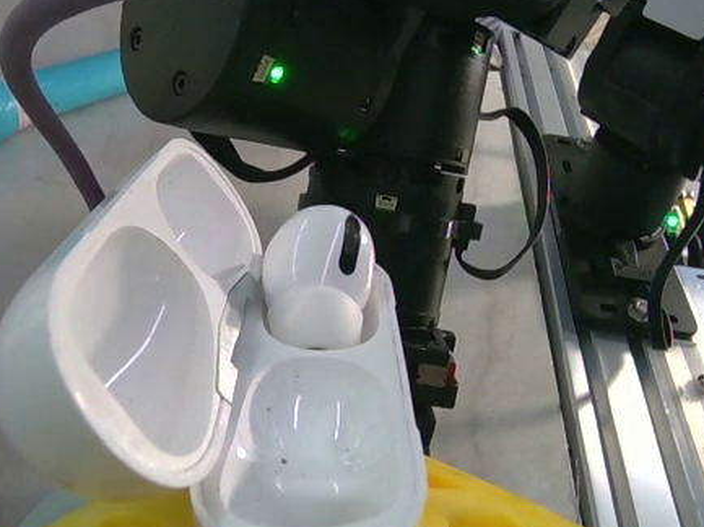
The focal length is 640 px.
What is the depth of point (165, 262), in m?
0.080
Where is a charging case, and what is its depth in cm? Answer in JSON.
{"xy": [143, 381], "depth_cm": 6.7}
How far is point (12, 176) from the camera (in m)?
0.420
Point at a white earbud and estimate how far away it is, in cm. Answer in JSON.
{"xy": [317, 269], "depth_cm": 9.1}
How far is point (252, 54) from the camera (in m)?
0.150
